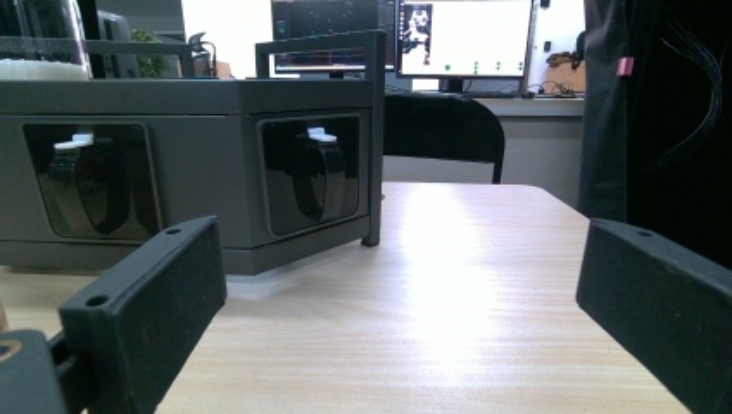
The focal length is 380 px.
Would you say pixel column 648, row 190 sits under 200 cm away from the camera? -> Yes
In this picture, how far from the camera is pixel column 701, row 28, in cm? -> 110.5
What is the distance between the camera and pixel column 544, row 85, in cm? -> 189.5
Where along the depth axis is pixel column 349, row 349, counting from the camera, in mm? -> 159
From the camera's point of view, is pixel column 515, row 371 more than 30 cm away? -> No
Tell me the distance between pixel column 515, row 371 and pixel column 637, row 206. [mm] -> 1403
